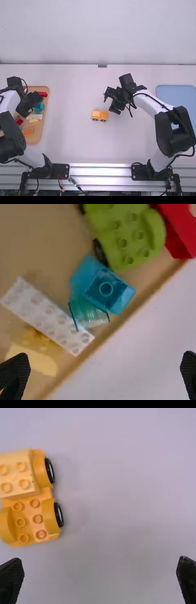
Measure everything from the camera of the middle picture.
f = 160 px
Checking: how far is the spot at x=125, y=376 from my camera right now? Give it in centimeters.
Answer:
21.0
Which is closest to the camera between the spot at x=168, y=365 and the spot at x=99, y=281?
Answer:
spot at x=99, y=281
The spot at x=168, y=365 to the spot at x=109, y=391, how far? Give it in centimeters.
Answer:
8.9
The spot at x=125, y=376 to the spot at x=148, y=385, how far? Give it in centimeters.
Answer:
4.0
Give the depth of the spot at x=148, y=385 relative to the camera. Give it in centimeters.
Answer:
21.9
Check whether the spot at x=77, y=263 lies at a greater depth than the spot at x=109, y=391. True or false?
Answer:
False.
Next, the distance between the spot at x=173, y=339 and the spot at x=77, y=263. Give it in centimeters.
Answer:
15.4
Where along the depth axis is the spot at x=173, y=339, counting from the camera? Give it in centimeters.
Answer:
20.3
